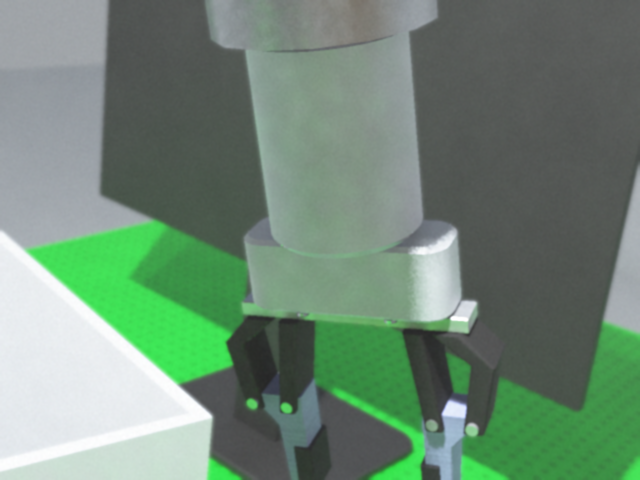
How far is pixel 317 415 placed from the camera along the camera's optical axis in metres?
0.40

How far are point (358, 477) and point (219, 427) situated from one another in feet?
0.45

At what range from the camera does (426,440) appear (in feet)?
1.20

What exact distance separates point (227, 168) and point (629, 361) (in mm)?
565

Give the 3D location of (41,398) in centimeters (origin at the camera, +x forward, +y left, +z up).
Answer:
(64.5, 18.5, -10.5)

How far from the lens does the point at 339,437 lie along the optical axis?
2.921 feet

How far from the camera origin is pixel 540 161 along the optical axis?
673mm

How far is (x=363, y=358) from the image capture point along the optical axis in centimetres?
107.8

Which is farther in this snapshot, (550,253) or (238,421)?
(238,421)

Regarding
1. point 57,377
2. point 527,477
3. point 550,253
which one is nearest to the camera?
point 57,377

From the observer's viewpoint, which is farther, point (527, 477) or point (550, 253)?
point (527, 477)

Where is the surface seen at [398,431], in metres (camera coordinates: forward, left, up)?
(0.913, -0.074, -0.180)

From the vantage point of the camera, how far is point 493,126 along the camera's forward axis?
0.69 metres

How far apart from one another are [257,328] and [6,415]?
40.2 cm

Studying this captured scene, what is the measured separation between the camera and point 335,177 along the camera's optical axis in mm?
314

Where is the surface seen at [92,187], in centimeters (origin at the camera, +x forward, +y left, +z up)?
(367.0, 86.0, 19.9)

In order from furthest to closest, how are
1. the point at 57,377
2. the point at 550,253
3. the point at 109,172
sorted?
the point at 109,172
the point at 550,253
the point at 57,377

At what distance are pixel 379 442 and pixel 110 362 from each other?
0.40m

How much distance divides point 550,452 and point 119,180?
0.51m

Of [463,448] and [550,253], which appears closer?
[550,253]

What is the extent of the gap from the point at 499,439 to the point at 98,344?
1.649 feet

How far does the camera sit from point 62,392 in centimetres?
61.4

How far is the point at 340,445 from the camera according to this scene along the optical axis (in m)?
0.88
